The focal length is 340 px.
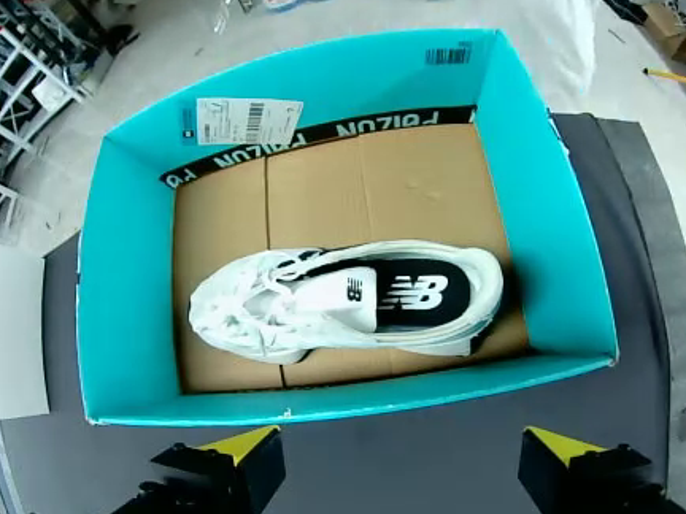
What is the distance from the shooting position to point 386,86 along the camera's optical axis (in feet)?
0.985

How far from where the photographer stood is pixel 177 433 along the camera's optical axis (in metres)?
0.338

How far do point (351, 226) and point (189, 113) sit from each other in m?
0.214

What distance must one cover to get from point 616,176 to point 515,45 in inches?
60.63

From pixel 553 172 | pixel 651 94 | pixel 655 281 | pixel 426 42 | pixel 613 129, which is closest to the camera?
pixel 553 172

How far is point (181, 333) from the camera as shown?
362mm

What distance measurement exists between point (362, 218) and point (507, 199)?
15.0 cm

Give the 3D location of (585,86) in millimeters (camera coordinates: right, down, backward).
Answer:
(1132, -936, -1194)

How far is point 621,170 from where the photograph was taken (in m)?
0.318

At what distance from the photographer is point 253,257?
12.35 inches

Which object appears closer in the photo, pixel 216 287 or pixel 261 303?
pixel 261 303

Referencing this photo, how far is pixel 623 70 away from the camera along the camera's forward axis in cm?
118.8

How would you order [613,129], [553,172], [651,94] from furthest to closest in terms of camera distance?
[651,94], [613,129], [553,172]

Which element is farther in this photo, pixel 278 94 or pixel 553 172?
pixel 278 94

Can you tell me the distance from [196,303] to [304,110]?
22.0cm

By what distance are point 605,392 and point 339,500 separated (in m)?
0.316

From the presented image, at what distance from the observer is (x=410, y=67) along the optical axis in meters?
0.274

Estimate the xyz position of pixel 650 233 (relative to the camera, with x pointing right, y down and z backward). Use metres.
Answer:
(0.378, -0.049, -0.288)

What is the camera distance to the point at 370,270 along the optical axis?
261mm

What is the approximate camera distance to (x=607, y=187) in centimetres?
31.6

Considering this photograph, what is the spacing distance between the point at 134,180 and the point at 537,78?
5.447 feet

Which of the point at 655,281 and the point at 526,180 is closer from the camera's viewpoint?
the point at 526,180

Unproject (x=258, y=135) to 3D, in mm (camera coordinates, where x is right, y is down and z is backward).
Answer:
(-99, -138, -354)
